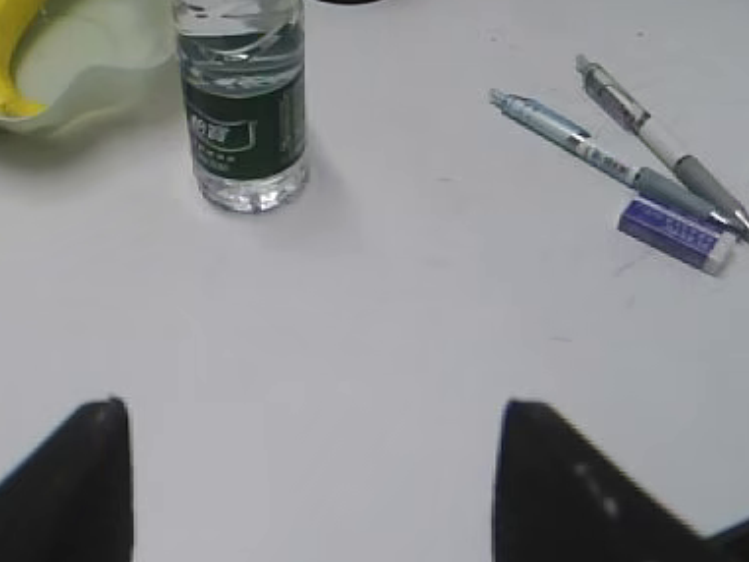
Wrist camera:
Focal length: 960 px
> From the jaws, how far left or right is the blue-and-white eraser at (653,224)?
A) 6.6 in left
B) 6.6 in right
B) 6.6 in right
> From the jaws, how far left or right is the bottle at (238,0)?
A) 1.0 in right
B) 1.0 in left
B) 1.0 in left
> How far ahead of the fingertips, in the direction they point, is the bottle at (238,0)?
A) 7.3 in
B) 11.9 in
B) 11.9 in
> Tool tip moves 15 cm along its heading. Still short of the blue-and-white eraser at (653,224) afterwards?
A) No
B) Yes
B) Yes
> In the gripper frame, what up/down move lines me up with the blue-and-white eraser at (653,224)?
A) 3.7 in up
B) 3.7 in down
B) 3.7 in down
